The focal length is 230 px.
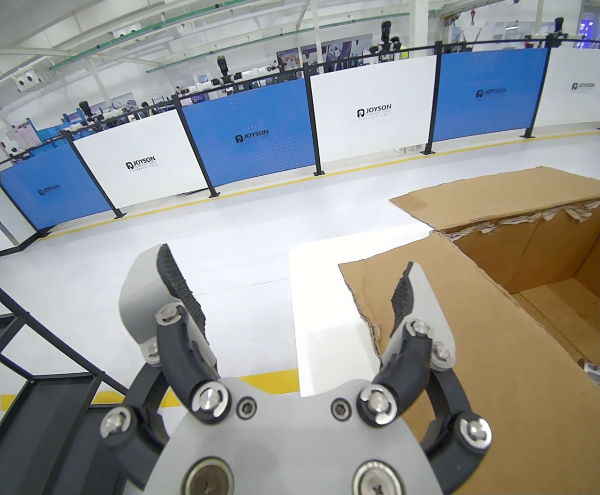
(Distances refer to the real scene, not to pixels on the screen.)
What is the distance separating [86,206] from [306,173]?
118.80 inches

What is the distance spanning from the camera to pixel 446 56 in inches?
86.98

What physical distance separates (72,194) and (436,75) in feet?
15.292

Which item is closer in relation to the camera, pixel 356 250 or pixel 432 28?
pixel 356 250

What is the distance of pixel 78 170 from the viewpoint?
2644 millimetres

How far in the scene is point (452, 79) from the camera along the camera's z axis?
2.340 metres

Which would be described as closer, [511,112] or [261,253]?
[261,253]

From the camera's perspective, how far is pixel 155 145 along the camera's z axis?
2.565m

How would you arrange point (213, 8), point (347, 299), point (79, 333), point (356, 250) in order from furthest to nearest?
point (213, 8)
point (79, 333)
point (356, 250)
point (347, 299)

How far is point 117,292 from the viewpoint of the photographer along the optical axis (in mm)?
1643

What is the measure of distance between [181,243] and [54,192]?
235.6cm

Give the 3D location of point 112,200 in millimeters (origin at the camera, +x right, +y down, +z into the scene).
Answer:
(-2385, -704, 2893)

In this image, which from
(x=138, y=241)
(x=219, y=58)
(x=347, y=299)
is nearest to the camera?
(x=347, y=299)

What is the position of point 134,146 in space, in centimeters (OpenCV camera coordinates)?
(-184.7, -126.1, 255.0)

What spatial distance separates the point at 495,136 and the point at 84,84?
29.177 ft

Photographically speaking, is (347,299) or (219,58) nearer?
(347,299)

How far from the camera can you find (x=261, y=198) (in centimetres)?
258.2

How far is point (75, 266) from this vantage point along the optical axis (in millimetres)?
2076

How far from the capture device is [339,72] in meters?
2.274

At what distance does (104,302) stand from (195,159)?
1881 millimetres

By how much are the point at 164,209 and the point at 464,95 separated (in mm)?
3852

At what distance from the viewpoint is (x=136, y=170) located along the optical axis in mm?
2713

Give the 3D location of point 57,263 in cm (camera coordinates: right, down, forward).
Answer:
(-242.4, 10.7, 217.6)
